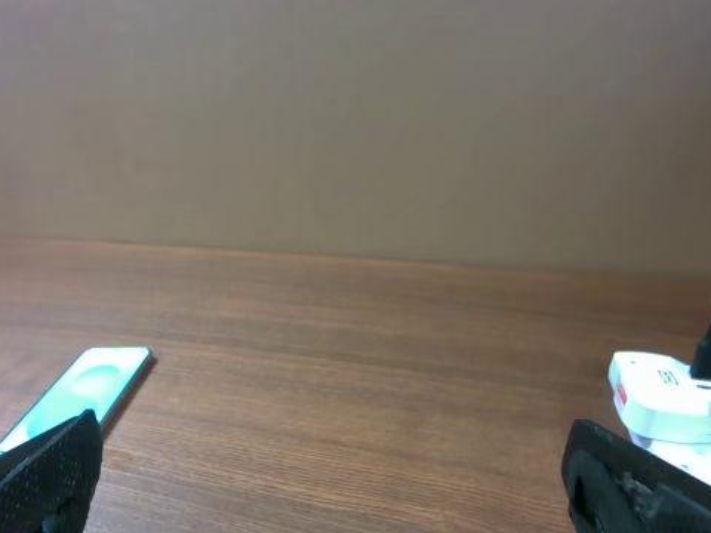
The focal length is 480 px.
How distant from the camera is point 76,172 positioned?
680mm

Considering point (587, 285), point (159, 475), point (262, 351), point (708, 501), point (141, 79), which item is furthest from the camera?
point (141, 79)

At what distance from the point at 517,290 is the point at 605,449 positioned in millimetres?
490

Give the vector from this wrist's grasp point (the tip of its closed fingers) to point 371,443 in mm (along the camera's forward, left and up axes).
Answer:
(250, -16, -92)

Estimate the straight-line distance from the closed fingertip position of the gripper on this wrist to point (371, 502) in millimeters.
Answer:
235

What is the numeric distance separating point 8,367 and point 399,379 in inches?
14.31

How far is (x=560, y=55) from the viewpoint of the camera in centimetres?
50.8

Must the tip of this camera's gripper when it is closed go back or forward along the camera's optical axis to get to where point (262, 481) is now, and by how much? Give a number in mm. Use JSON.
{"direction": "forward", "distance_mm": 221}

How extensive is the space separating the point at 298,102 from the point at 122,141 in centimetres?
26.2

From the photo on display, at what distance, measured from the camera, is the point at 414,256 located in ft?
2.085

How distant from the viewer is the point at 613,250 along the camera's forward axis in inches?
22.94

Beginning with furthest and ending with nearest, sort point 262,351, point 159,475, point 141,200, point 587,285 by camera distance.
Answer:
point 141,200, point 587,285, point 262,351, point 159,475

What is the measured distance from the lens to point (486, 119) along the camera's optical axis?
1.799ft

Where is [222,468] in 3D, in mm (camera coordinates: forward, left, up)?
(325, 91, -139)

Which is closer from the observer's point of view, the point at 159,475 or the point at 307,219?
the point at 159,475

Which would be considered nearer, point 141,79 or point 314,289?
point 314,289

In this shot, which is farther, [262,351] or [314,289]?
[314,289]

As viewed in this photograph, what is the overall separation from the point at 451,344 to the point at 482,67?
0.302 meters

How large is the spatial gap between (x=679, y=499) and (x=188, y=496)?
0.306 metres

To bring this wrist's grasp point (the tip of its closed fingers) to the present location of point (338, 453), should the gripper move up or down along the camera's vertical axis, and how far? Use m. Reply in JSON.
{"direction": "down", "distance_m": 0.097}

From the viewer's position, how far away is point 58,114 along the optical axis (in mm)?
647

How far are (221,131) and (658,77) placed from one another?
0.496 meters

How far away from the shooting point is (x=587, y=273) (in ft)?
1.947

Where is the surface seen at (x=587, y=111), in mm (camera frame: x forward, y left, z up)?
(526, -249, 167)

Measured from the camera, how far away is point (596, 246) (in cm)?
58.5

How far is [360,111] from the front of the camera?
570 millimetres

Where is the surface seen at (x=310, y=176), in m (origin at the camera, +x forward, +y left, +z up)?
(0.616, 0.058, 0.115)
